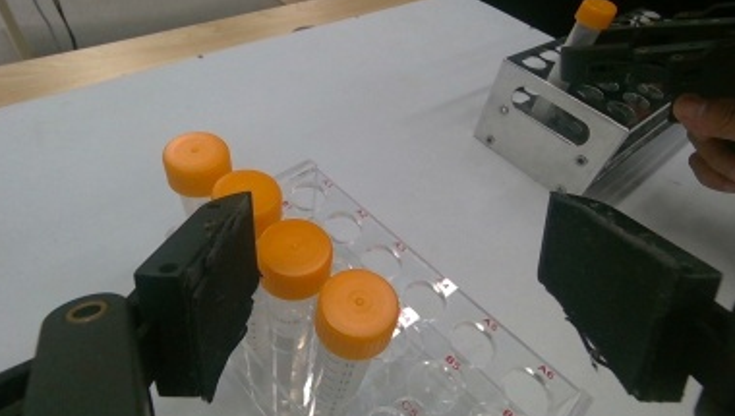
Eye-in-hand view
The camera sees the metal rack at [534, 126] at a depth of 0.321 meters.
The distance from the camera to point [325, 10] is 0.549 meters.
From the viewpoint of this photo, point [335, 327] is 0.099 meters away.
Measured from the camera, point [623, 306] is 0.075 meters away.
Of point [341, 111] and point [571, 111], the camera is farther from point [341, 111].
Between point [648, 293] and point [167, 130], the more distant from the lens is point [167, 130].
